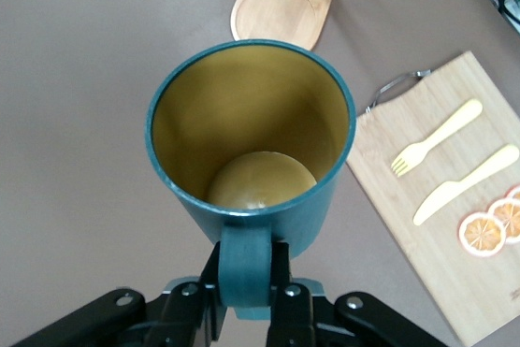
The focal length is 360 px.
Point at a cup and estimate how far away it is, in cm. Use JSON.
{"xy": [250, 122], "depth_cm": 18.9}
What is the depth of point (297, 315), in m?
0.102
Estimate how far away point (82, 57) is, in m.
0.556
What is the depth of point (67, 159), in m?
0.532
